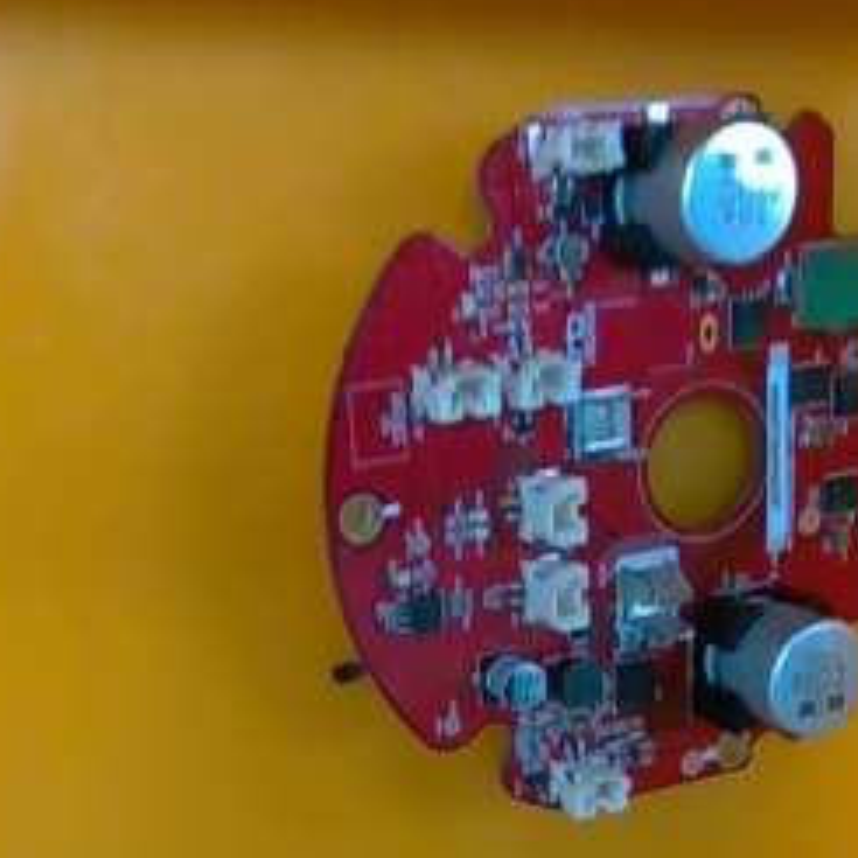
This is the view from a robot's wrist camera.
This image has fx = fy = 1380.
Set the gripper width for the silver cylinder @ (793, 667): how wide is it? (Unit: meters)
0.017 m.

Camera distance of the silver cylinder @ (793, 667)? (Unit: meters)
0.176 m.

